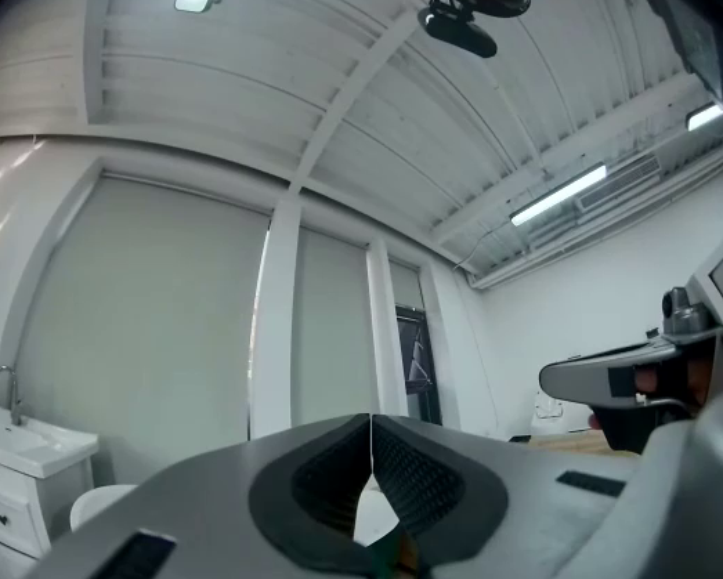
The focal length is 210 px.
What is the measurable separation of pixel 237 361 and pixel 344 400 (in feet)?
2.639

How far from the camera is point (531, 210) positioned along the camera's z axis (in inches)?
71.52

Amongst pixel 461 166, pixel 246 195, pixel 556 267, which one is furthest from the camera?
pixel 556 267

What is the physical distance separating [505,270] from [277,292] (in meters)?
3.137

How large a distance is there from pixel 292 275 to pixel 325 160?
105.6cm

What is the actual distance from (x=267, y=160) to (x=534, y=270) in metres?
3.674

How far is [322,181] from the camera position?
1.731 metres

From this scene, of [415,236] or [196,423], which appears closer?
[196,423]

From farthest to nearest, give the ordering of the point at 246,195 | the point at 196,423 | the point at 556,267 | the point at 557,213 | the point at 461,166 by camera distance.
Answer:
1. the point at 556,267
2. the point at 557,213
3. the point at 461,166
4. the point at 246,195
5. the point at 196,423

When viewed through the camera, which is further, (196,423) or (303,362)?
(303,362)

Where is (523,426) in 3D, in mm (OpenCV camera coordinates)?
(2348, 1932, 2156)

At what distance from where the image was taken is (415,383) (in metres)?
2.032

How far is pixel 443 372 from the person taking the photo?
2.108 metres

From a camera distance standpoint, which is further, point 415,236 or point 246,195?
point 415,236

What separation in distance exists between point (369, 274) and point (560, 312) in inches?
108.45

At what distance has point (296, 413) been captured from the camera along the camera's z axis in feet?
3.894

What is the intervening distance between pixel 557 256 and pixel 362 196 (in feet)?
9.472

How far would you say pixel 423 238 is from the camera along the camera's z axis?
2421 mm

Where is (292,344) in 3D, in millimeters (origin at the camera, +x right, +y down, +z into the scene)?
(-483, 377, 1387)

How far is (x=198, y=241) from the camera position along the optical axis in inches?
50.23

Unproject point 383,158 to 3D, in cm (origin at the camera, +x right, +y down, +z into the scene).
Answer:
(18.5, -117.1, 172.6)

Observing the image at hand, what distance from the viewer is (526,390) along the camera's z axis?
231.6 centimetres

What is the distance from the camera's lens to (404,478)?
6.8 centimetres
